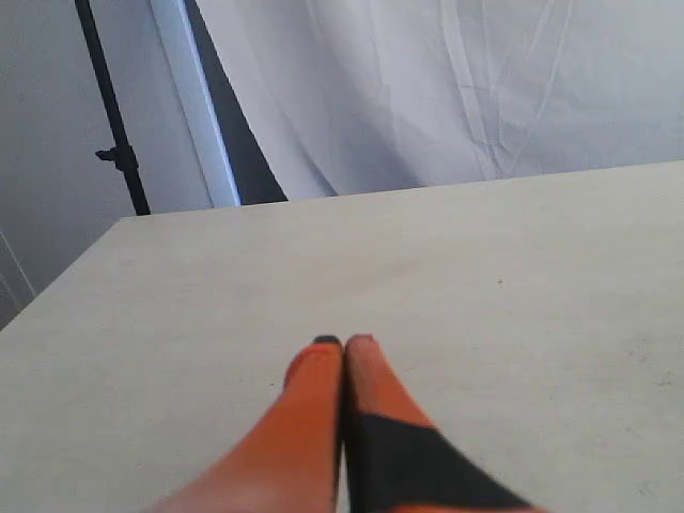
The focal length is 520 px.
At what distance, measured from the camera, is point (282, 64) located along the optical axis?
2.668 feet

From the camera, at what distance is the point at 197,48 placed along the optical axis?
101.7cm

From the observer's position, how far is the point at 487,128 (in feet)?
2.631

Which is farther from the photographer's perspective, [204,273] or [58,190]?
[58,190]

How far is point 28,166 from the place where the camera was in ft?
3.474

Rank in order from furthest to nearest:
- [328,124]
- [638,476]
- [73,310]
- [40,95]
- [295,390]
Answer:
[40,95], [328,124], [73,310], [638,476], [295,390]

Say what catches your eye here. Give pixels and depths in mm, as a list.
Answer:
- black stand pole (112, 119): 783 mm

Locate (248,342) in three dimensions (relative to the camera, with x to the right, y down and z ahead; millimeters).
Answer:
(-83, 98, 468)

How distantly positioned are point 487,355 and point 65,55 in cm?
89.0

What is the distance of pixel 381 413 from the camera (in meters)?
0.083

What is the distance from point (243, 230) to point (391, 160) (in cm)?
28.8

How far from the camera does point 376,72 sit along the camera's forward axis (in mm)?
769

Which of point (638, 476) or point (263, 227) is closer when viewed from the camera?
point (638, 476)

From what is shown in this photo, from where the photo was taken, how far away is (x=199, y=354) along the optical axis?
1.524ft

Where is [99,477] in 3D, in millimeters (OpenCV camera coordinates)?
(-165, 167, 363)

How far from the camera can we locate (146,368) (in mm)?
459

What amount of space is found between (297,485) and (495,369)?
36.0 cm
